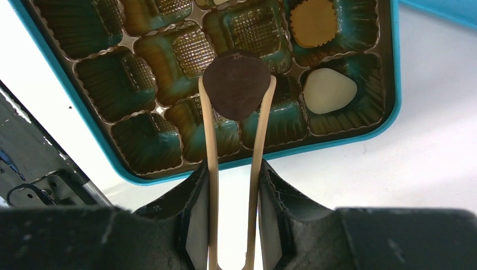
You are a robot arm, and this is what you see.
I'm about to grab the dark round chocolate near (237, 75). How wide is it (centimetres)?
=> 3.1cm.
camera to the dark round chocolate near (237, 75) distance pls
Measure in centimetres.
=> 10.8cm.
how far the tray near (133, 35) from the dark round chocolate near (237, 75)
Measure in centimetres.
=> 7.1cm.
